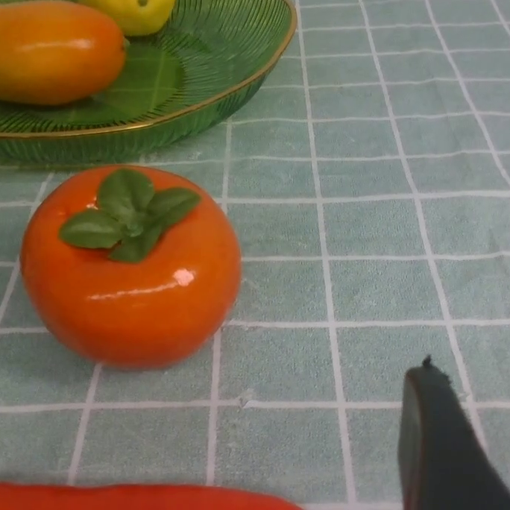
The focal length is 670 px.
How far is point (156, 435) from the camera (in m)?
0.255
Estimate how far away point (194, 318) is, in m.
0.246
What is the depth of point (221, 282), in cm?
25.2
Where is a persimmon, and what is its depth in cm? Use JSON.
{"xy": [130, 257], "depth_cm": 24.2}
